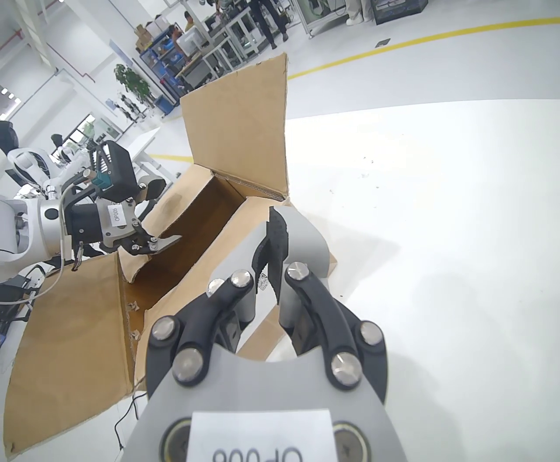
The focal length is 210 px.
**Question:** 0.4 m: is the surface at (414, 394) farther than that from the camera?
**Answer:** no

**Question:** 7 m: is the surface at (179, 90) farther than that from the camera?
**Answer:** no

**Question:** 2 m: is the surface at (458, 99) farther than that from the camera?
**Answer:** no

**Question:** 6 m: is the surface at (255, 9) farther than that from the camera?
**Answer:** no

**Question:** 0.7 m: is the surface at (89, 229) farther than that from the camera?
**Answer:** no

